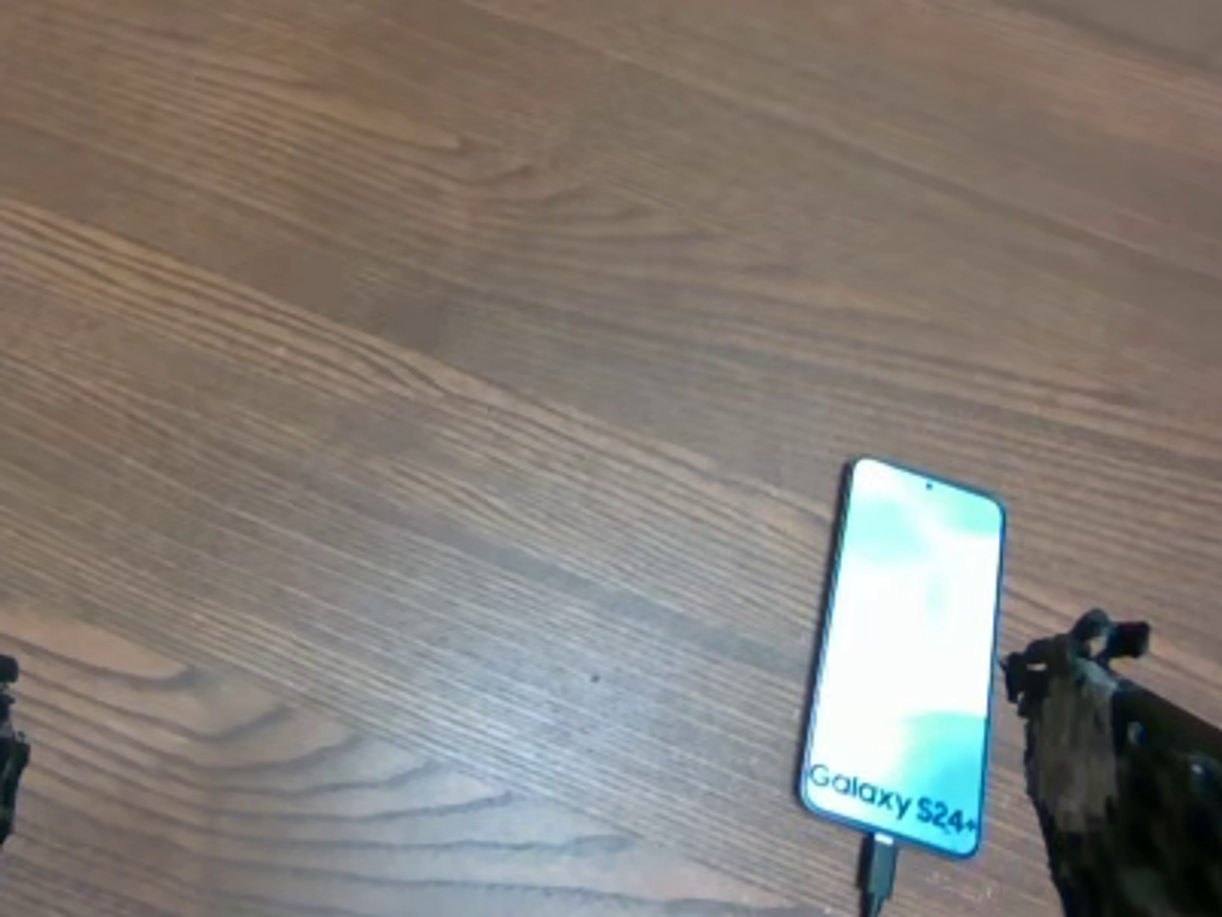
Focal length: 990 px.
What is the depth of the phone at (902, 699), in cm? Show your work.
Physical size ≈ 15.5 cm
Opposite edges: (887, 833), (929, 476)
Apparent size = √((929 − 887)² + (833 − 476)²) = 359 px
Distance = focal length × physical size / apparent size = 990 × 15.5 / 359 = 42.7 cm
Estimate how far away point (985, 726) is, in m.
0.415
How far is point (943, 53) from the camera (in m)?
0.579
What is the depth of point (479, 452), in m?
0.438
